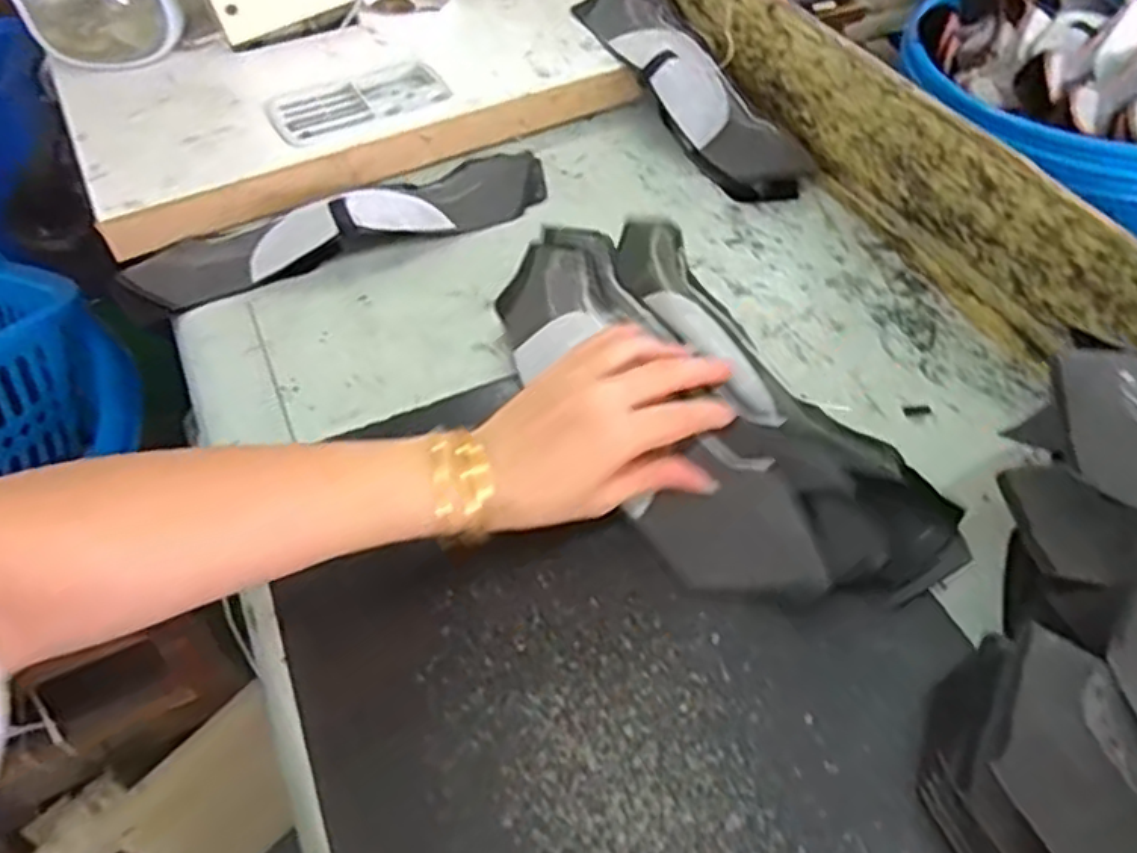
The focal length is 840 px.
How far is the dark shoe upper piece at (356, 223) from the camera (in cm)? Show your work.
Edges: (125, 290), (545, 174)
Actual size ≈ 33.7 cm
Size in pixels = √((545 - 125)² + (290 - 174)²) = 436 px
Distance from the camera = focal length × actual size / size in pixels = 840 × 33.7 / 436 = 64.9 cm
